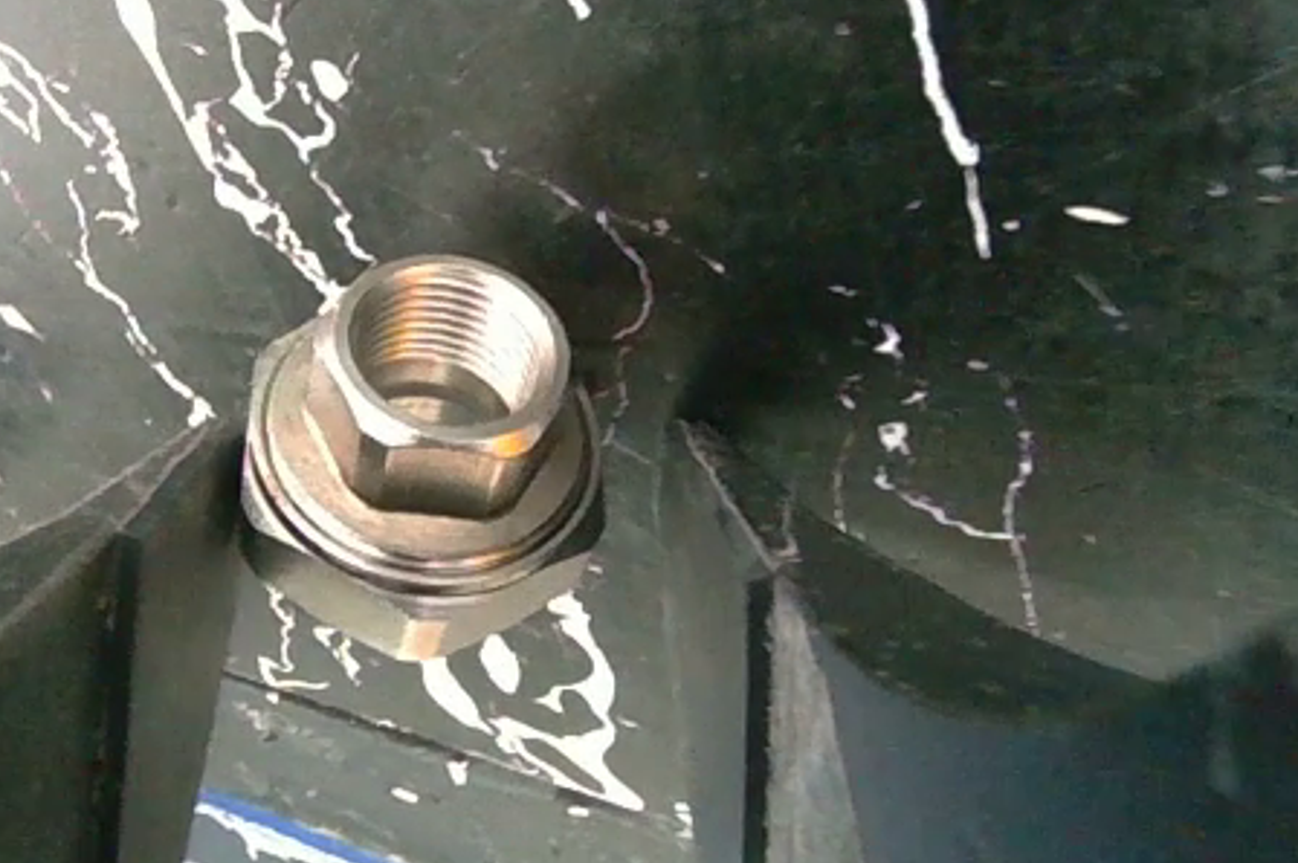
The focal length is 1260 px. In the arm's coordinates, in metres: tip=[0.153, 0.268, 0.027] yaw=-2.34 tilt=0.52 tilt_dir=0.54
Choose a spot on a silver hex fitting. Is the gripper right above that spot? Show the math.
Silver hex fitting: at (421, 421)
Spot straight below the gripper: (446, 451)
Error right in the picture ≈ 0.006 m
Error up in the picture ≈ 0.021 m
Picture right, in the arm's axes = (cos(yaw), sin(yaw)) = (cos(-2.34), sin(-2.34)) = (-0.696, -0.718)
Picture up, in the arm's axes = (-sin(yaw), cos(yaw)) = (0.718, -0.696)
Move = error right * picture right + error up * picture up = 0.006 * (-0.696, -0.718) + 0.021 * (0.718, -0.696) = (0.011, -0.019) m
New position = tip + move = (0.153, 0.268) + (0.011, -0.019) = (0.164, 0.249) m
Length of the move = sqrt(0.011^2 + (-0.019)^2) = 0.022 m
Lined up (within 0.02 m)? 0.022 >= 0.02, so no
